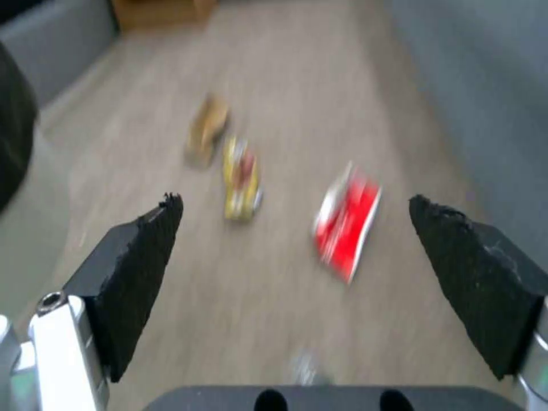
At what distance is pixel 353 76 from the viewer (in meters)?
0.835

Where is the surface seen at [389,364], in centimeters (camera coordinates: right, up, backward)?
(15.0, -15.5, -36.2)

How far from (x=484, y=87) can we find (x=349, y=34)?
2.223 ft

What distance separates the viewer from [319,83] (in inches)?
32.88

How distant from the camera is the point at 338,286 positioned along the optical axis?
0.435 m

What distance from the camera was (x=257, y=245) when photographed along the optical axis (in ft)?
1.634

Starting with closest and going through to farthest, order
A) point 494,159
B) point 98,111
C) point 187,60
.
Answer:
point 494,159, point 98,111, point 187,60

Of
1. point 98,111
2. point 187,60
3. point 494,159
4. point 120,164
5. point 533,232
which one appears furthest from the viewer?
point 187,60

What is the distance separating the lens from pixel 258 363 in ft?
1.246

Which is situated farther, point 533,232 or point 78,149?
point 78,149

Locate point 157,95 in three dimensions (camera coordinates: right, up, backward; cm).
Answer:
(-38.3, 27.2, -90.6)

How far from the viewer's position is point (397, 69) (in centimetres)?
82.6

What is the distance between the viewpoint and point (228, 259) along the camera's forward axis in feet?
1.601

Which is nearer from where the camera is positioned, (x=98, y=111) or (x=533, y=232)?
(x=533, y=232)

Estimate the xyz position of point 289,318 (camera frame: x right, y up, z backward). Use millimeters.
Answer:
(21, -125, -413)

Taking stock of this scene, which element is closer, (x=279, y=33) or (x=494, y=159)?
(x=494, y=159)

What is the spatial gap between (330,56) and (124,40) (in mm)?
972

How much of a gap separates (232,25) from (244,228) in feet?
3.208

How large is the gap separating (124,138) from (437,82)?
2.640 feet

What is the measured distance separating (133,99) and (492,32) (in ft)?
3.074

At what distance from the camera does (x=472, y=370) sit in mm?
347

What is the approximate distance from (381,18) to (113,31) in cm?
118.4

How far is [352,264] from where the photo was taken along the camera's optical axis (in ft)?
1.431
